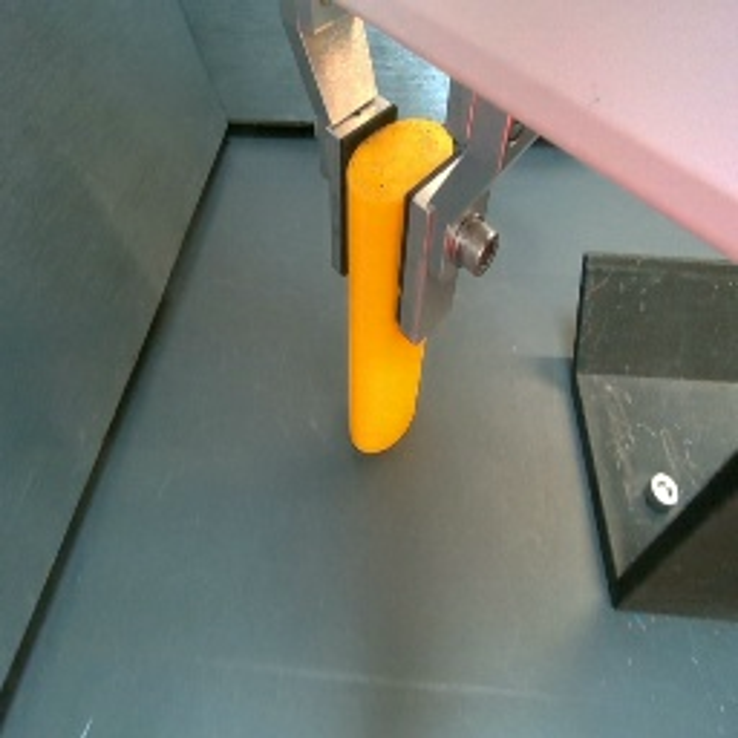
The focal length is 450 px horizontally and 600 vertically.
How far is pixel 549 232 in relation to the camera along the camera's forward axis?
260mm

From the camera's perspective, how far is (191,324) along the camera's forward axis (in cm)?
23.4

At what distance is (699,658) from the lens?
155mm

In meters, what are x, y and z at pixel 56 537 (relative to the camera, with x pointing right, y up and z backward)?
(-0.116, -0.047, -0.171)

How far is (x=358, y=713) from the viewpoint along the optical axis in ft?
0.492

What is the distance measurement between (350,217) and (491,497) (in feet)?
0.351

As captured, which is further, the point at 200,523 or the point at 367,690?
the point at 200,523

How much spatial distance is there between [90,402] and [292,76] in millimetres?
206

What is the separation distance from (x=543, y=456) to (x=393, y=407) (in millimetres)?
70

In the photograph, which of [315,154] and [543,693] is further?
[315,154]

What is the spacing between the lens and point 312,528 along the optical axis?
181mm

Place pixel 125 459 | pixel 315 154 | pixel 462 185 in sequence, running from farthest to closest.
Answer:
pixel 315 154, pixel 125 459, pixel 462 185

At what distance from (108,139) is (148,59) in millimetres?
61

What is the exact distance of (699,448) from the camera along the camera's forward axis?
18.5 cm

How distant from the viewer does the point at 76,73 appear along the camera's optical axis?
22.7 cm

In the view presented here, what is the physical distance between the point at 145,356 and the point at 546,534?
0.195m

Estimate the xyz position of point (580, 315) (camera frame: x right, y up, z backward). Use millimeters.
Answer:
(99, 19, -201)

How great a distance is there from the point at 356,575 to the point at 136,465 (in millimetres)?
103

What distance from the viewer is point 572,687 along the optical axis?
0.152 metres

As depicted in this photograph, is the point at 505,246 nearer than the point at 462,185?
No

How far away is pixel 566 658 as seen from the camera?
15.6cm

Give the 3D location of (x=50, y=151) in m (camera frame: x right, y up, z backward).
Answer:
(-0.144, 0.077, -0.207)

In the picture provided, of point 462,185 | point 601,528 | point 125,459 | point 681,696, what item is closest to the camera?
point 462,185
